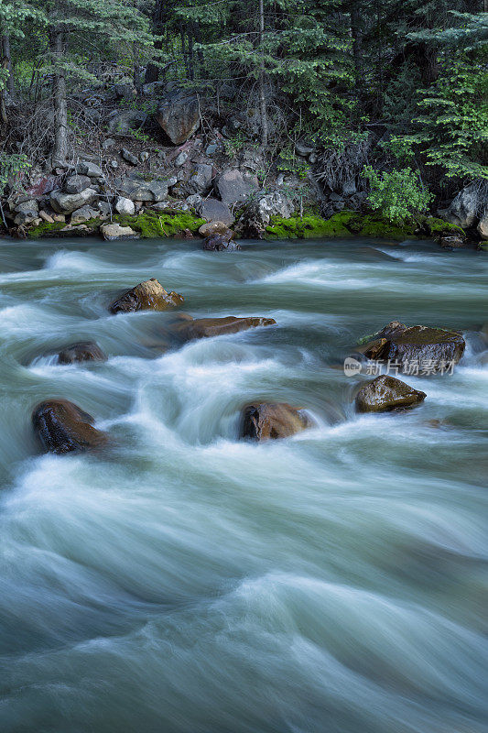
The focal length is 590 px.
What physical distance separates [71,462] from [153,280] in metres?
4.11

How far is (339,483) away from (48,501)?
2.02 m

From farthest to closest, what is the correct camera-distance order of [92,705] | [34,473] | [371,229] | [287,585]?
[371,229] → [34,473] → [287,585] → [92,705]

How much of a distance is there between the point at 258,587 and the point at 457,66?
1204 cm

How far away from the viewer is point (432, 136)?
12.6m

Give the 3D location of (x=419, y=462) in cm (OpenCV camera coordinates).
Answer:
(130, 71, 438)

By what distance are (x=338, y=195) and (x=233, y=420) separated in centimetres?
1118

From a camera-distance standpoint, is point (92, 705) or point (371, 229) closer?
point (92, 705)

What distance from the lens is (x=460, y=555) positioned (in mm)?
3355

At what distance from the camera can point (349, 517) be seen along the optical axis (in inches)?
149

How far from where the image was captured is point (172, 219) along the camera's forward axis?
535 inches

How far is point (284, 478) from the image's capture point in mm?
4277

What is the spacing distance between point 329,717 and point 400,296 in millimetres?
7396

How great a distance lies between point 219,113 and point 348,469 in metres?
13.8

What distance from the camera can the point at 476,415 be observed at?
16.6ft

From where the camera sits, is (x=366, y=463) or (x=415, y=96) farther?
(x=415, y=96)

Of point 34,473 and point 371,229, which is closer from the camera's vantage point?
point 34,473

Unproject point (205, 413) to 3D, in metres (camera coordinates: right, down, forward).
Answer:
(-0.34, 0.42, 5.25)

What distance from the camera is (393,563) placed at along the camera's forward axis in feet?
10.9

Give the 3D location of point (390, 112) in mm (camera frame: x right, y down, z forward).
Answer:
(3619, -6277, 14648)

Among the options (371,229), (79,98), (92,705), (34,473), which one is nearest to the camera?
(92,705)

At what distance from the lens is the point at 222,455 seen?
4660 millimetres

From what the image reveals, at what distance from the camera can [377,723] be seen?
7.41ft
